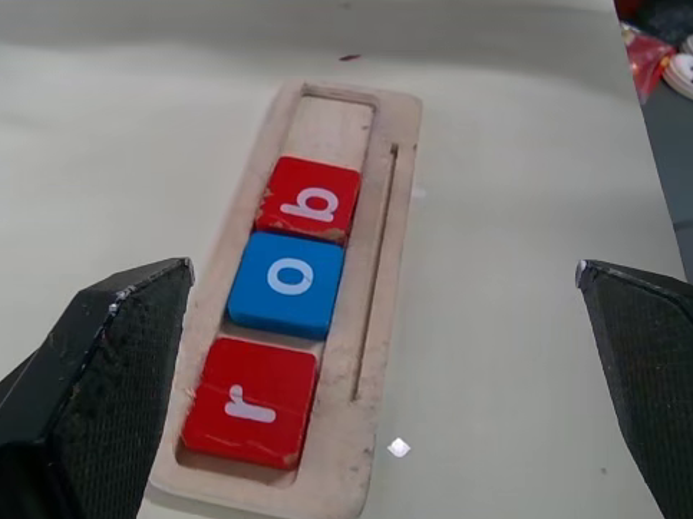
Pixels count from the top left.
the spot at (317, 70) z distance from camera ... 248 millimeters
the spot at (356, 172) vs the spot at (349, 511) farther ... the spot at (356, 172)
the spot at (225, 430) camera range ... 146 millimeters
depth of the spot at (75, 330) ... 70 millimeters
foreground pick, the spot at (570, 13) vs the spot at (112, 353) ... the spot at (112, 353)
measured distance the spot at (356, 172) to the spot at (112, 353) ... 139 millimeters
